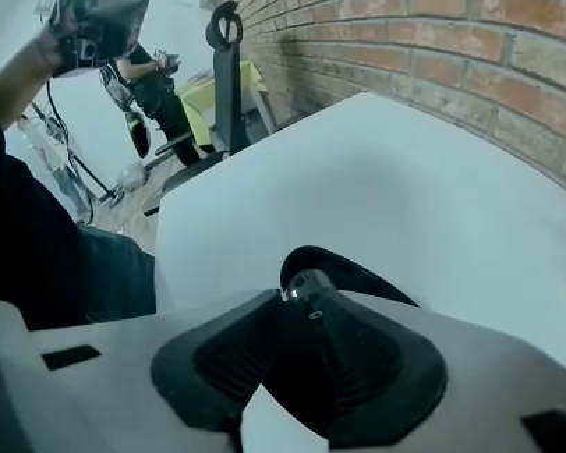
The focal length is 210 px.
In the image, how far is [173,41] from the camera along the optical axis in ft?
5.275

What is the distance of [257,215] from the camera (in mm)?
337

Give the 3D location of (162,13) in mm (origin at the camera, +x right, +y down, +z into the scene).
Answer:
(-1351, -2132, 1364)

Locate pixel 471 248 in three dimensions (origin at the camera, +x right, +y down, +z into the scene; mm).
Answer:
(212, 34, 189)

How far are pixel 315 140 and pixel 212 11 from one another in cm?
248.3

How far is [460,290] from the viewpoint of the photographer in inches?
6.90

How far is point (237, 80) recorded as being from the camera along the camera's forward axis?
1.891ft

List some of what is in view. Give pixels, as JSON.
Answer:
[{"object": "glasses case", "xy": [372, 282]}, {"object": "small glossy knob", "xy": [303, 287]}]

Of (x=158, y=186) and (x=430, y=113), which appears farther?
(x=158, y=186)

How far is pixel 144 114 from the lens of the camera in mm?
1306

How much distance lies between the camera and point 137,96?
1.189 metres

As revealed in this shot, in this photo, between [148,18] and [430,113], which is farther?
[148,18]

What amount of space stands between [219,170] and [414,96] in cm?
46.0

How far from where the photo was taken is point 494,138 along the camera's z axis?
23.0cm

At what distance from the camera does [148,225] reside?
1777 millimetres

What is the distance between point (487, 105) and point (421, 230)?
9.64 inches

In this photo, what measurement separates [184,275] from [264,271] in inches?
5.32

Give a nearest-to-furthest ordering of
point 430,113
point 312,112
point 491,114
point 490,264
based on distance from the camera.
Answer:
1. point 490,264
2. point 491,114
3. point 430,113
4. point 312,112
